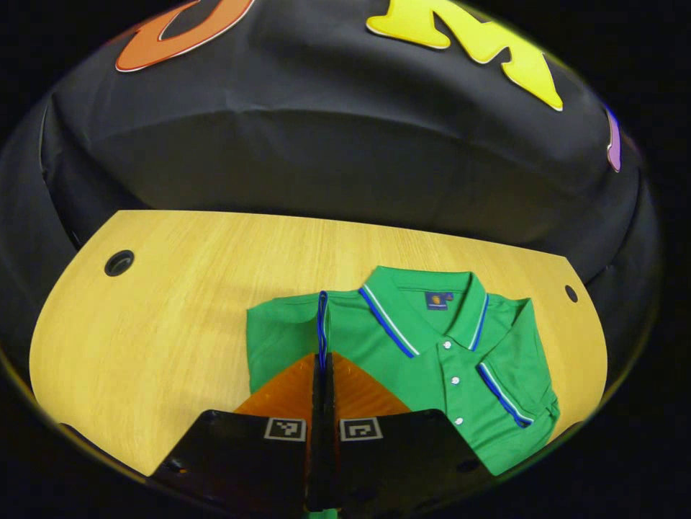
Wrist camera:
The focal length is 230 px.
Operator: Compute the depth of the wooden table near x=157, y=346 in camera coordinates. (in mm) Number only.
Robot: 156
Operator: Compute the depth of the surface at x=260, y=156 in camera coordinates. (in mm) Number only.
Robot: 278
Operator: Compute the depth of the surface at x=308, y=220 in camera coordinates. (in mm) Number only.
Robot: 349
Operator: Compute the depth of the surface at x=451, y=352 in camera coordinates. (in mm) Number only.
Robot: 207
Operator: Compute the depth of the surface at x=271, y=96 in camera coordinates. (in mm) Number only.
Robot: 210
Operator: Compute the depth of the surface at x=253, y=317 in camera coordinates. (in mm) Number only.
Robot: 209
